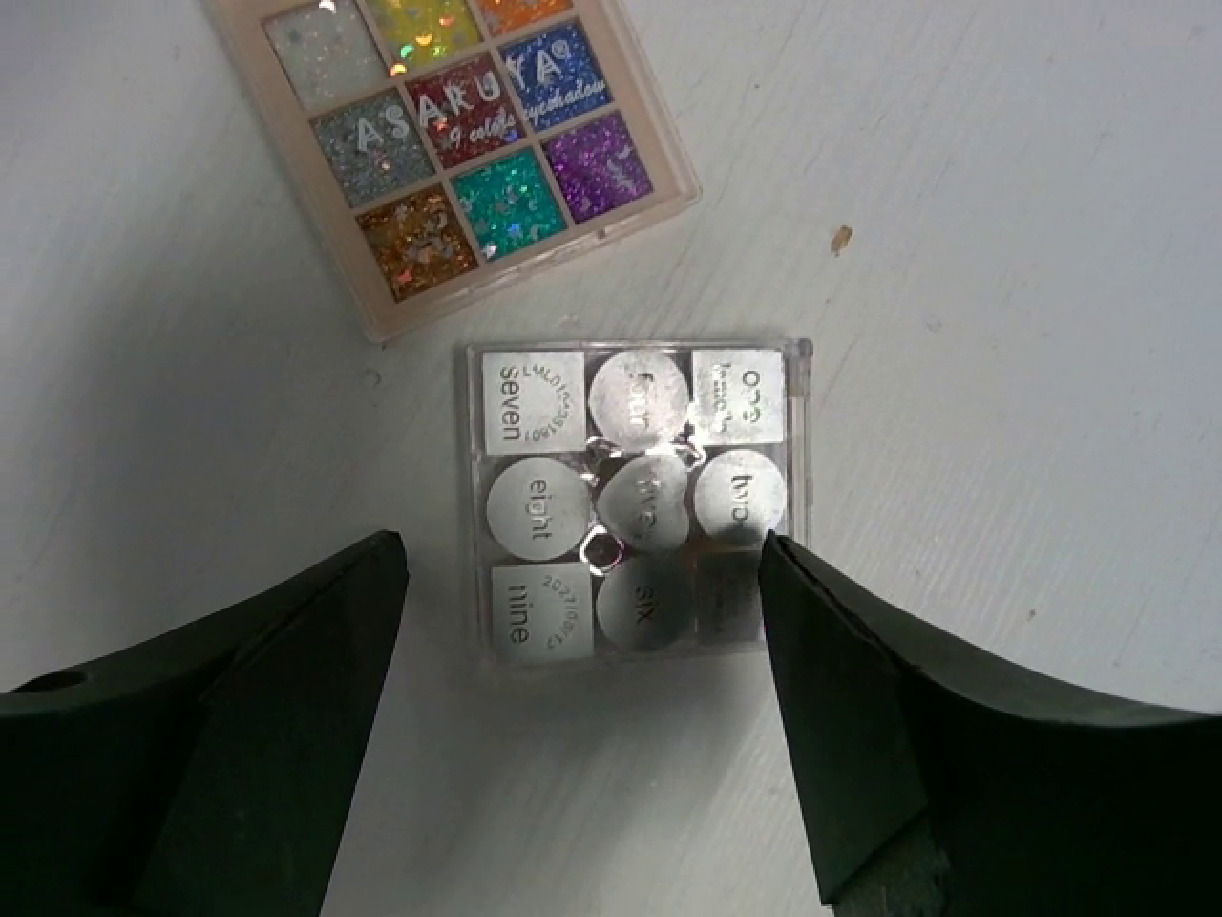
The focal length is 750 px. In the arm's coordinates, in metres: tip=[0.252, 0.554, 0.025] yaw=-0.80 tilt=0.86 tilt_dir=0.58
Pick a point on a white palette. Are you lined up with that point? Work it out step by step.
White palette: pixel (640, 501)
Where the gripper would land, going straight down: (579, 553)
Gap right in the picture ≈ 0.012 m
Gap up in the picture ≈ 0.011 m
Picture right, in the arm's axes = (cos(yaw), sin(yaw)) = (cos(-0.80), sin(-0.80)) = (0.697, -0.717)
Picture up, in the arm's axes = (-sin(yaw), cos(yaw)) = (0.717, 0.697)
Move = gap right · picture right + gap up · picture up = 0.012 · (0.697, -0.717) + 0.011 · (0.717, 0.697) = (0.016, -0.001) m
Target = tip + move = (0.252, 0.554) + (0.016, -0.001) = (0.268, 0.553) m
Distance to move = √(0.016² + (-0.001)²) = 0.016 m
Lined up (within 0.02 m)? 0.016 < 0.02, so yes
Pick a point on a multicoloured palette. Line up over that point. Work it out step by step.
Multicoloured palette: pixel (459, 134)
Where the gripper would land, going straight down: (579, 553)
Gap right in the picture ≈ -0.025 m
Gap up in the picture ≈ 0.081 m
Picture right, in the arm's axes = (cos(yaw), sin(yaw)) = (cos(-0.80), sin(-0.80)) = (0.697, -0.717)
Picture up, in the arm's axes = (-sin(yaw), cos(yaw)) = (0.717, 0.697)
Move = gap right · picture right + gap up · picture up = -0.025 · (0.697, -0.717) + 0.081 · (0.717, 0.697) = (0.041, 0.074) m
Target = tip + move = (0.252, 0.554) + (0.041, 0.074) = (0.293, 0.628) m
Distance to move = √(0.041² + 0.074²) = 0.085 m
Lined up before the move (within 0.02 m)? 0.085 ≥ 0.02, so no
